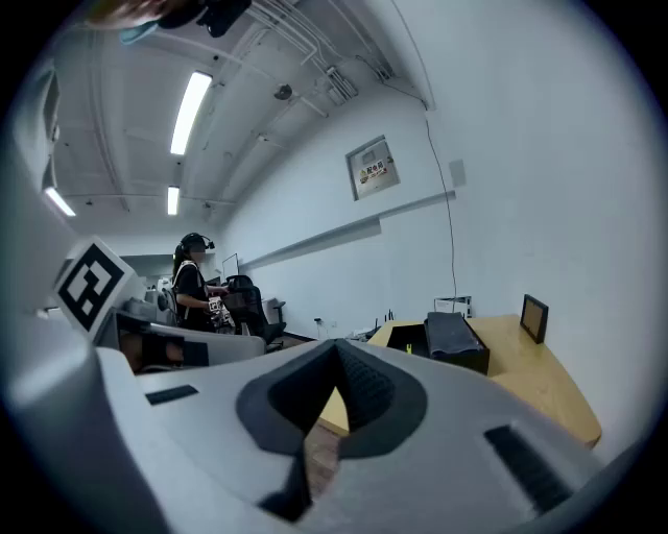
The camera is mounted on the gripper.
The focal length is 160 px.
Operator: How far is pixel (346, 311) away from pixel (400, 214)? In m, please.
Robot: about 1.17 m
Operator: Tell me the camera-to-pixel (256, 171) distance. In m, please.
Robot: about 2.60 m
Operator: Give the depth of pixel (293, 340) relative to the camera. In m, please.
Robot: about 2.23 m
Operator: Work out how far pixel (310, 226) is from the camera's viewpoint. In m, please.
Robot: about 1.84 m
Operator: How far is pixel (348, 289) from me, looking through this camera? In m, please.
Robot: about 1.72 m
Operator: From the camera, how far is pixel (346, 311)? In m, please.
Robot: about 1.74 m
